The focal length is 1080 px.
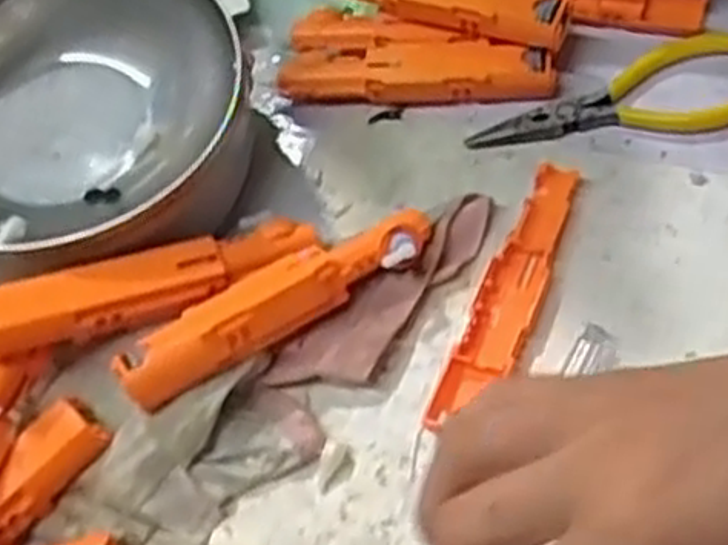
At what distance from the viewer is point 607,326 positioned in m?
0.40

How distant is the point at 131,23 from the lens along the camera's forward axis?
1.484ft

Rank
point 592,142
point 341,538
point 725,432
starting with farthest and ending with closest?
1. point 592,142
2. point 341,538
3. point 725,432

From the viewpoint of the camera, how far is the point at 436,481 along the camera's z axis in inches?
11.73

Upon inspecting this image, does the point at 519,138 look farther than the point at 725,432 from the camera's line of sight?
Yes

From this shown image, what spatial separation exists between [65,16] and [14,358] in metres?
0.13

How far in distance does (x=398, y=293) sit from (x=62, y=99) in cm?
16.5

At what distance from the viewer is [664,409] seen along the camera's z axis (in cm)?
27.7

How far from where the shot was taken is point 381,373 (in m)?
0.41

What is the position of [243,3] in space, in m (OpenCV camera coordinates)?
(-0.055, -0.124, 0.507)

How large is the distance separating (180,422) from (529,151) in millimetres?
172

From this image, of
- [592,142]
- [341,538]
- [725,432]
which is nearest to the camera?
[725,432]

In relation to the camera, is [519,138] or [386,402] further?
[519,138]

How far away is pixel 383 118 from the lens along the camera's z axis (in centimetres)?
47.4

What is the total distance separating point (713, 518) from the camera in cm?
25.3

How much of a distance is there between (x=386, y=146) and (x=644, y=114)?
0.11 m

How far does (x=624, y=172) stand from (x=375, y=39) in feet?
0.42

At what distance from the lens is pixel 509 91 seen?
1.503ft

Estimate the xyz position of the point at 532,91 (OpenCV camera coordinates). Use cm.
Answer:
(7.2, -7.7, 45.7)

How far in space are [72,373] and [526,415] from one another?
192 millimetres

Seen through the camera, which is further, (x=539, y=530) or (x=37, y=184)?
(x=37, y=184)

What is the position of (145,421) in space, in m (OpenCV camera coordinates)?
(-0.073, 0.050, 0.399)

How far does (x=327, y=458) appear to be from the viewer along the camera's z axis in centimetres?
39.5
